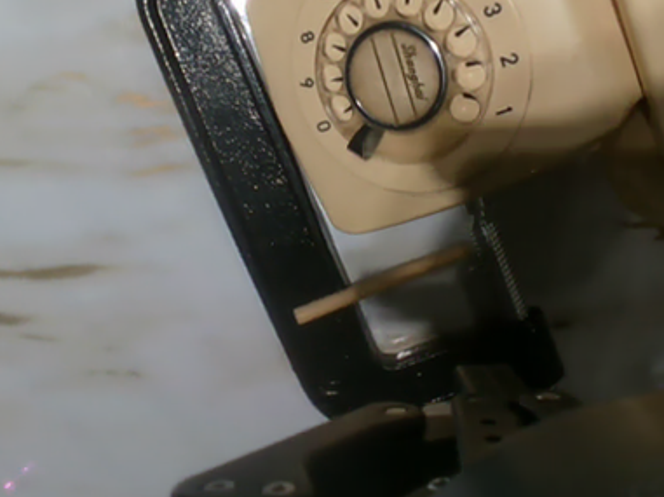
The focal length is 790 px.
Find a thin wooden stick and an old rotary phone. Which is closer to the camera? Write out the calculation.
Thin wooden stick: at (420, 265), depth ≈ 42.1 cm
Old rotary phone: at (433, 42), depth ≈ 31.7 cm
Compare the depths: 31.7 < 42.1
Closer to the camera: old rotary phone
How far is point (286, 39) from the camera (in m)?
0.356
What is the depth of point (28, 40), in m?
0.402
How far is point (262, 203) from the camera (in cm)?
41.1
